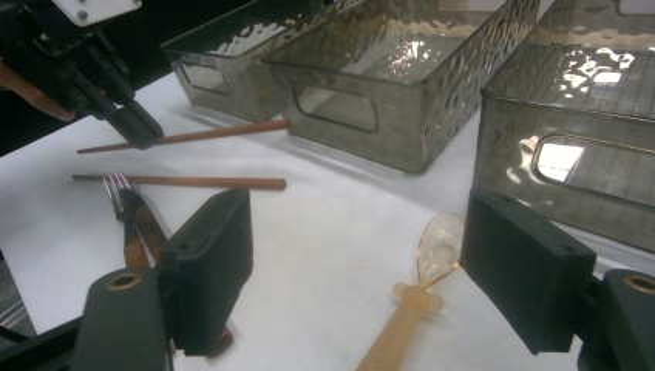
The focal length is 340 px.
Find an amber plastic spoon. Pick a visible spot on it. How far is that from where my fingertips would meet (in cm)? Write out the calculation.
Where the fingertips would meet: pixel (353, 205), depth ≈ 11.2 cm
Amber plastic spoon: pixel (431, 248), depth ≈ 20.8 cm
Forward = object depth - fingertip depth = 20.8 - 11.2 = 9.6 cm
Right of the fingertips ≈ 5.6 cm
Down from the fingertips ≈ 3.2 cm
Straight-line distance = √(forward² + right² + down²) = √(9.6² + 5.6² + 3.2²) = 11.6 cm
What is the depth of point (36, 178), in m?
0.37
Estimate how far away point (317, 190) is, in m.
0.27
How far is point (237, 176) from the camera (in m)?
0.30
